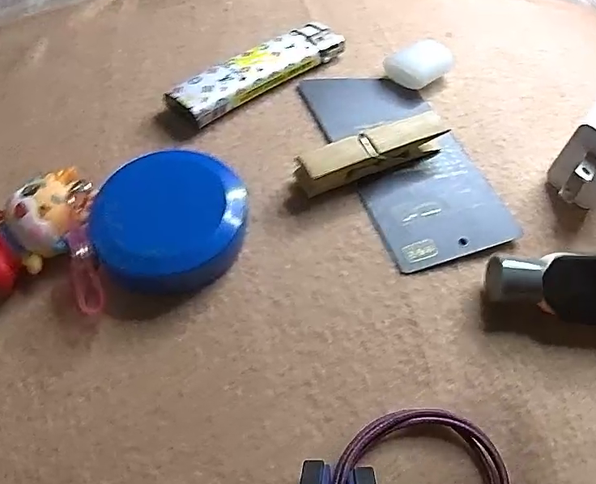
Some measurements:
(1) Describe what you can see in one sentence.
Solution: Small everyday items are spread out on a tan surface, including a patterned lighter, a wooden clothespin lying on a grey tag, a round blue object, a colourful toy keychain, a small white item, a plug and a looped purple cable.
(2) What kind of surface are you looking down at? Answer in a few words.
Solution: A plain tan, slightly textured surface
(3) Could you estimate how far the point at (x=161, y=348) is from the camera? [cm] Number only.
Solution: 13.7
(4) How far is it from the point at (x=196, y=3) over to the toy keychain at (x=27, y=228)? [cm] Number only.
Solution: 16.3
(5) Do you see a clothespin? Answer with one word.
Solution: Yes
